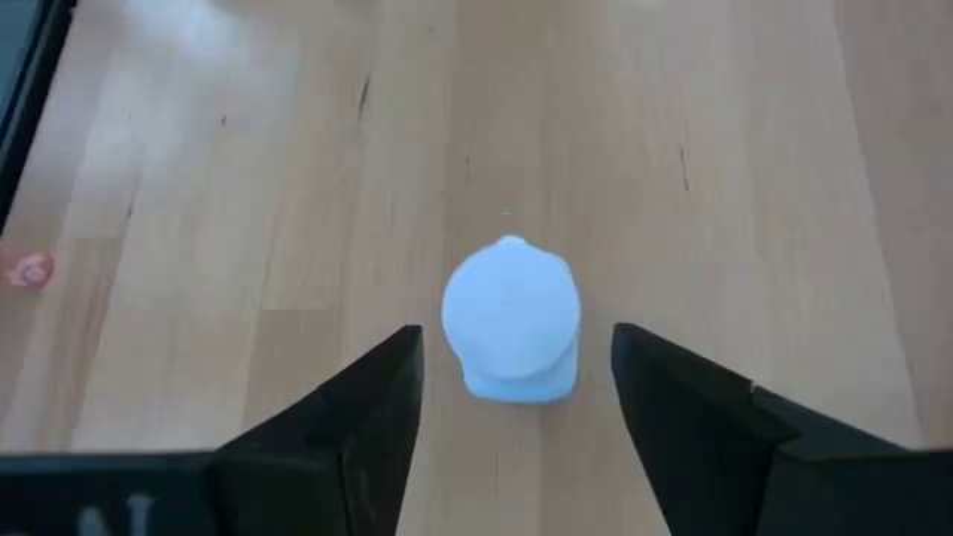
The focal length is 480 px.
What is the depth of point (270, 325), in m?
0.240
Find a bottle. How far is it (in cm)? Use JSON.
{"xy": [511, 314], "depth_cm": 13.3}
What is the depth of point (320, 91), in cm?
27.6
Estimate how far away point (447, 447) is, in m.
0.207
